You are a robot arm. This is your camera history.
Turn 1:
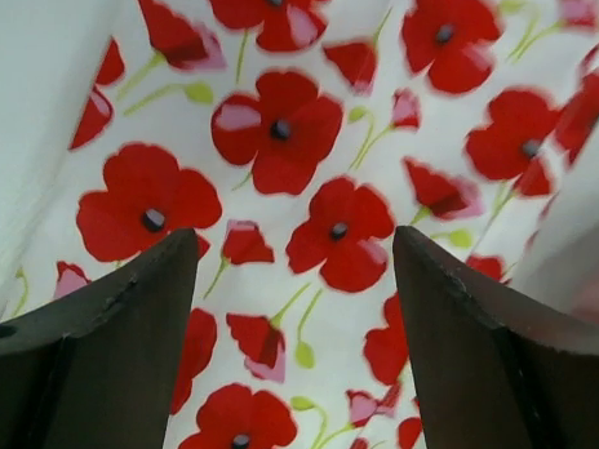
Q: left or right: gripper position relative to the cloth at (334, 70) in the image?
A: left
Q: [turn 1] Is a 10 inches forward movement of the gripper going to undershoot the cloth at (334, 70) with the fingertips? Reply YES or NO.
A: NO
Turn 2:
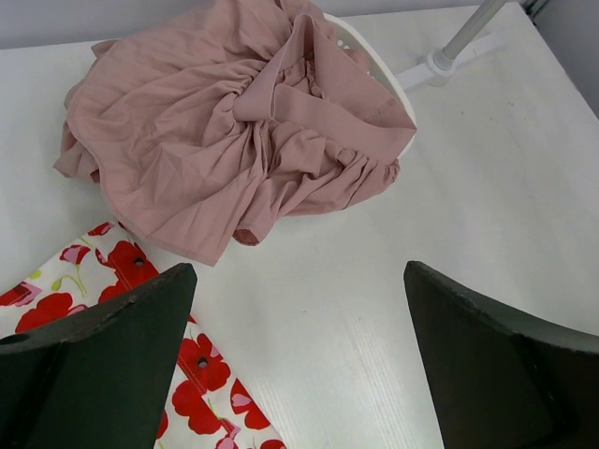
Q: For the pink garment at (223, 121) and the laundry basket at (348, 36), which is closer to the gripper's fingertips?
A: pink garment
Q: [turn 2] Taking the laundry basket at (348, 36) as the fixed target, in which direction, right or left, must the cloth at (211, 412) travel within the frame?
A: right
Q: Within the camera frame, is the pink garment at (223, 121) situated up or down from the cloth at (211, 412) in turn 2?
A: up
